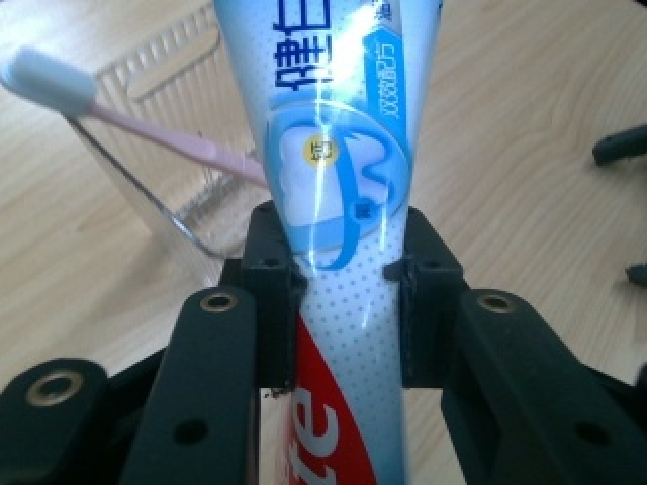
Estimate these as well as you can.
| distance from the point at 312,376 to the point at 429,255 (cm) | 3.3 |
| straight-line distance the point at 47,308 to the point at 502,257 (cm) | 27.6 |
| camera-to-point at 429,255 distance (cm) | 8.6 |
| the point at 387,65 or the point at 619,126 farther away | point at 619,126 |
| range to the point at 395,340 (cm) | 8.6 |
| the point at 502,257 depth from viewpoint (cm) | 28.5 |
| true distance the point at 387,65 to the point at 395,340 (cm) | 5.4 |
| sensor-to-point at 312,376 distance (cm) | 8.4 |
